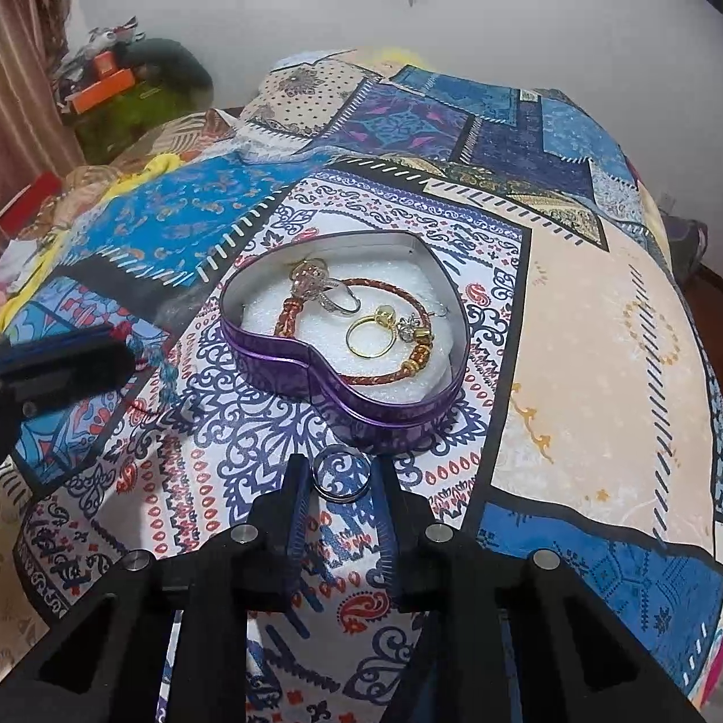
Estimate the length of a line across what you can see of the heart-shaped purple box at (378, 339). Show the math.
Actual size ≈ 9.2 cm
Opposite edges: (241, 373), (465, 319)
Apparent size = √((465 - 241)² + (373 - 319)²) = 230 px
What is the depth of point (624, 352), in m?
0.158
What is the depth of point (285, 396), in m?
0.147
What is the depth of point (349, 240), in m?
0.161
